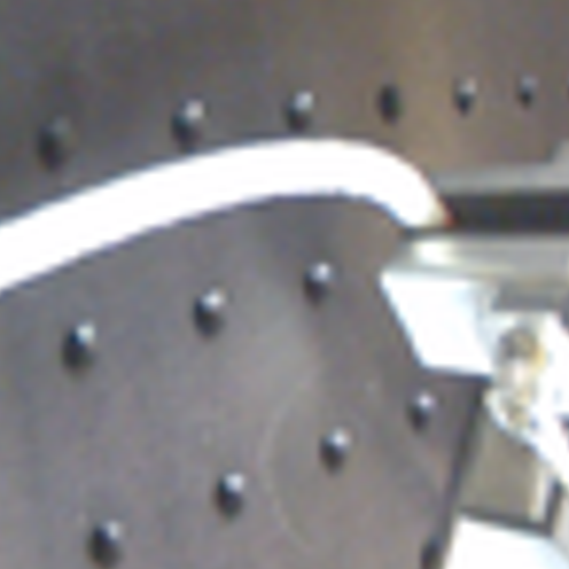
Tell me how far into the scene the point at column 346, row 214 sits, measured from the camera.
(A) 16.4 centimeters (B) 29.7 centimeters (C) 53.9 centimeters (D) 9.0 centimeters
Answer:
A
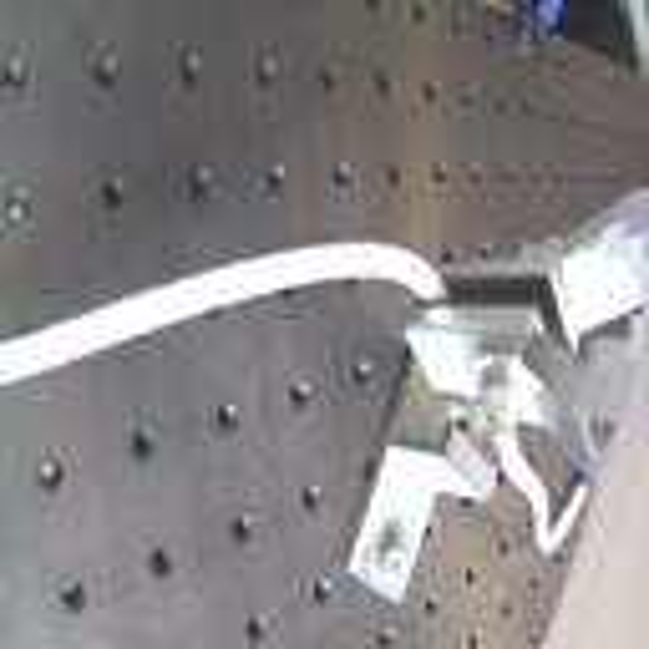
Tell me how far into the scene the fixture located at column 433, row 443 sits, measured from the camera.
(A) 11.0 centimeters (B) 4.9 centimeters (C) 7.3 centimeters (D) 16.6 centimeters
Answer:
D
